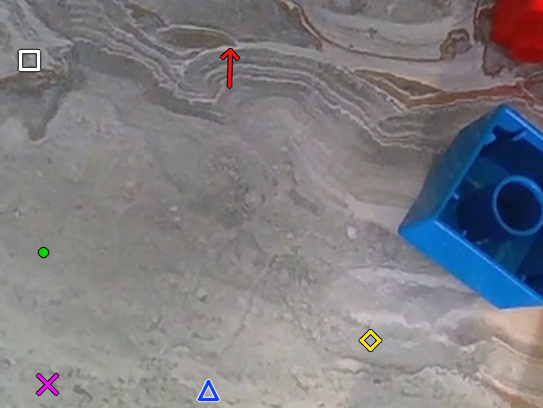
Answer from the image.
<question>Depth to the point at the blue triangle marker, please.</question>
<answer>14.3 cm.</answer>
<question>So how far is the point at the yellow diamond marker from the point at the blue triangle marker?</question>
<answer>3.9 cm.</answer>
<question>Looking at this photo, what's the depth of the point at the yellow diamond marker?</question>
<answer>15.3 cm.</answer>
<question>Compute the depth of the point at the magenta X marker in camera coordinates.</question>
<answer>13.7 cm.</answer>
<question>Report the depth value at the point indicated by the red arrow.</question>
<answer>16.0 cm.</answer>
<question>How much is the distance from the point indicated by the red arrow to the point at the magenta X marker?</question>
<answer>8.5 cm.</answer>
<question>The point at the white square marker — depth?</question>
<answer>14.9 cm.</answer>
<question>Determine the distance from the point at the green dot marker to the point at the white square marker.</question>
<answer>4.2 cm.</answer>
